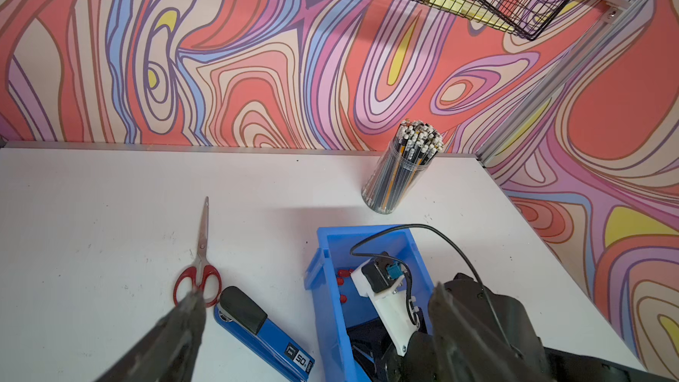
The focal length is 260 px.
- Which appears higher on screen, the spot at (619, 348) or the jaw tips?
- the jaw tips
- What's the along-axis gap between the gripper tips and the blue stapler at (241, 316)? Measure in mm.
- 137 mm
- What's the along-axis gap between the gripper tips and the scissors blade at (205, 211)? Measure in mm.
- 306 mm
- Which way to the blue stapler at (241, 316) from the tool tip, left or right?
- left
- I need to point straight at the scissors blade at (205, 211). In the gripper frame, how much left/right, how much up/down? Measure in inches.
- 7.7 in to the left, then 7.7 in down
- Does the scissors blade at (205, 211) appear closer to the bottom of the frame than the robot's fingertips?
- no
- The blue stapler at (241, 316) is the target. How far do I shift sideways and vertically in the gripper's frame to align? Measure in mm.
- 91 mm to the left, then 217 mm down
